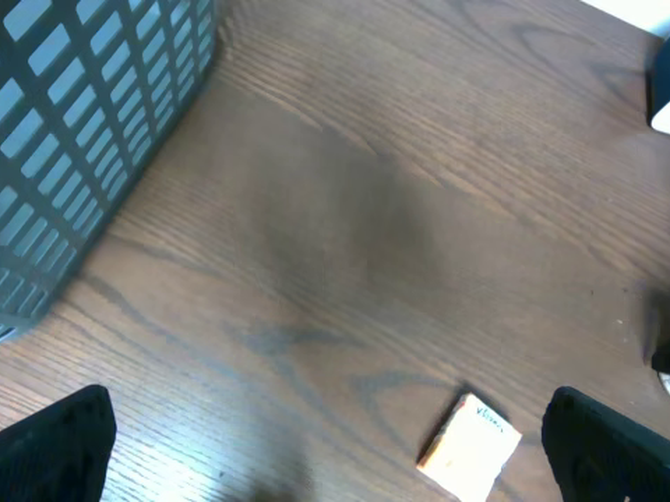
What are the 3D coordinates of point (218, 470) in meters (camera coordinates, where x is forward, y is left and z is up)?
(0.352, 0.091, -0.172)

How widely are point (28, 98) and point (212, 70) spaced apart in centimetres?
27.8

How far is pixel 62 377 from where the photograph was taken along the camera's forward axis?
0.353 metres

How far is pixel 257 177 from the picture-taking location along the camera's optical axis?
1.421ft

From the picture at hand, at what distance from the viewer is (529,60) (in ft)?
1.762

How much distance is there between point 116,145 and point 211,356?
0.181m

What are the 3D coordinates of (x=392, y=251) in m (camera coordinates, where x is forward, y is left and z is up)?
(0.433, -0.055, -0.001)

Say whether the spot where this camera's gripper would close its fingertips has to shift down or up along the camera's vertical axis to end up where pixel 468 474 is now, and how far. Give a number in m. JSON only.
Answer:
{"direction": "down", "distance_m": 0.142}

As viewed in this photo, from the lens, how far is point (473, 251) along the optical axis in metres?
0.447

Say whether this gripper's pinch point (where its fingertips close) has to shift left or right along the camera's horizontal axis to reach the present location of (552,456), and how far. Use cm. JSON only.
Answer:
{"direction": "right", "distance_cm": 4.8}

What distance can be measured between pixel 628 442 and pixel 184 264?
37.1 cm

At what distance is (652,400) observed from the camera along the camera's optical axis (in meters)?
0.430

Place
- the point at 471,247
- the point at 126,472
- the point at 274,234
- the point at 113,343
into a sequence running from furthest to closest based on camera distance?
the point at 471,247, the point at 274,234, the point at 113,343, the point at 126,472

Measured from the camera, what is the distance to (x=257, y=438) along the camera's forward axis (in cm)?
36.4

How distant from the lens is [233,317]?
0.390 m

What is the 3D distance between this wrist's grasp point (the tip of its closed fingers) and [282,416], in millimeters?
298

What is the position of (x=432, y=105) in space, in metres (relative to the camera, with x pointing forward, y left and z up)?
(0.493, -0.105, 0.158)

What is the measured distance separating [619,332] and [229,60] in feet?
1.570

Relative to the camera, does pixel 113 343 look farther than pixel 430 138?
No

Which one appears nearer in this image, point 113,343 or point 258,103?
point 113,343

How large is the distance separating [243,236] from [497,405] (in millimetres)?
274

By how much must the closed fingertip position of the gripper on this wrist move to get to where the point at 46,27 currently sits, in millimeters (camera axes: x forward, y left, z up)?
(102, 126, 134)

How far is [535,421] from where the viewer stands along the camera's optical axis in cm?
40.5

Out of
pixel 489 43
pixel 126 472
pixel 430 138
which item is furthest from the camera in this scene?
pixel 489 43

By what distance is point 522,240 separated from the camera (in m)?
0.460

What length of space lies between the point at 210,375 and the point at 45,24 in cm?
27.0
